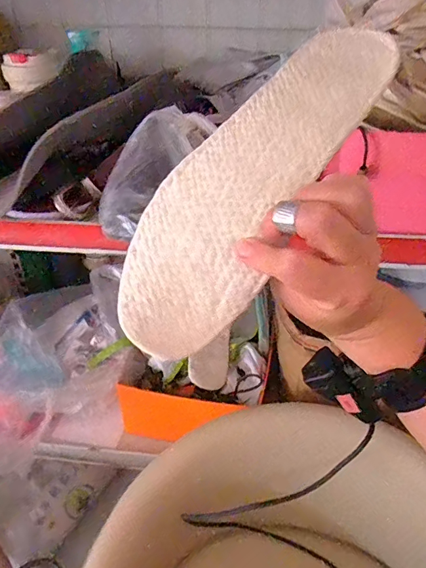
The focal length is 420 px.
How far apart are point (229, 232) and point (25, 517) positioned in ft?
3.143

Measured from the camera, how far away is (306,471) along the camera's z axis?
0.548 metres

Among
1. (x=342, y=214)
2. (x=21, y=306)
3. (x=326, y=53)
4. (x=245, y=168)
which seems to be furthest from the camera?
(x=21, y=306)

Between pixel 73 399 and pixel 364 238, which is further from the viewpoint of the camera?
pixel 73 399

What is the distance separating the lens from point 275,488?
0.559m

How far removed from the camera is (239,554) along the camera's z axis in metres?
0.566

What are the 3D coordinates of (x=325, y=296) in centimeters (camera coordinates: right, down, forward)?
(6.1, 0.7, 22.8)

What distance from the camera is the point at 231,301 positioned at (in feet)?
0.844

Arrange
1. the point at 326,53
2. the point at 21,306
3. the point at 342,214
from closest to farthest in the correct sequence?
the point at 342,214
the point at 326,53
the point at 21,306

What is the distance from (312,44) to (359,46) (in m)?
0.031

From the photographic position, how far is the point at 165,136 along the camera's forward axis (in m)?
0.465

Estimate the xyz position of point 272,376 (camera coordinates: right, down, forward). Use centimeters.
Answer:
(9.6, 14.7, 67.6)

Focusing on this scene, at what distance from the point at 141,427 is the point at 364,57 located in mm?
584

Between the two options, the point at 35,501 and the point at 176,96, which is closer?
the point at 176,96

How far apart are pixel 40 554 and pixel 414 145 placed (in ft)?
3.375

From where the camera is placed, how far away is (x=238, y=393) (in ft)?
2.135

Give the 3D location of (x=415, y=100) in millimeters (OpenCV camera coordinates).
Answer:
(189, -171, 394)

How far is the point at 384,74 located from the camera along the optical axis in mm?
264

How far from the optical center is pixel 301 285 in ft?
0.739

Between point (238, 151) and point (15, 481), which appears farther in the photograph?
point (15, 481)

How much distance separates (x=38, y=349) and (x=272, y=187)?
57.4 cm

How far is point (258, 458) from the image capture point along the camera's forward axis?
0.559m

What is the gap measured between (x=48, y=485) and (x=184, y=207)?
93.4cm
